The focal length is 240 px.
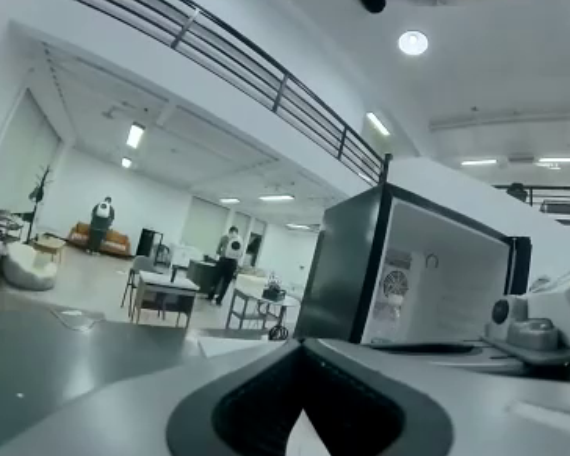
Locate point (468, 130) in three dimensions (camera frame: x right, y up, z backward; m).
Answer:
(5.360, 2.846, -5.457)

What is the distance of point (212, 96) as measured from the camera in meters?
2.417

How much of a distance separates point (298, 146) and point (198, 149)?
6.470 feet

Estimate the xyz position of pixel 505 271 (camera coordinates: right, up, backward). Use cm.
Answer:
(53.6, -11.2, -44.0)

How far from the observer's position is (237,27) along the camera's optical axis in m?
2.663

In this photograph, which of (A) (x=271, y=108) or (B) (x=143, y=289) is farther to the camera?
(A) (x=271, y=108)

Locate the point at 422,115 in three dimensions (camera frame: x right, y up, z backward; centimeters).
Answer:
(388.2, 322.7, -569.2)

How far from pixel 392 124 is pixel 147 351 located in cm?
681.0

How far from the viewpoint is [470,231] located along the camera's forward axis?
42.9 centimetres

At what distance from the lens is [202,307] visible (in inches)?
167.17

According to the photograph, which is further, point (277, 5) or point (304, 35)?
point (304, 35)

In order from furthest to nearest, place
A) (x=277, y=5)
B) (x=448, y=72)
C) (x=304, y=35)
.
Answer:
1. (x=448, y=72)
2. (x=304, y=35)
3. (x=277, y=5)

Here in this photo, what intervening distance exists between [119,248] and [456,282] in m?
7.615

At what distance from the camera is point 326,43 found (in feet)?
12.183

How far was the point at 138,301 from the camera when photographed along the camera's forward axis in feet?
7.339

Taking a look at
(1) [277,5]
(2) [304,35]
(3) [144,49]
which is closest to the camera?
(3) [144,49]

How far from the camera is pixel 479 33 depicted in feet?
9.432

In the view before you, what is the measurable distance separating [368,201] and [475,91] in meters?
6.651

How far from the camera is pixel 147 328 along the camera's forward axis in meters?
2.212

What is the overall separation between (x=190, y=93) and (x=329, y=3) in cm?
325.8

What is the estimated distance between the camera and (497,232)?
447 millimetres

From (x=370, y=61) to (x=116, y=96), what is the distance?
199.78 inches
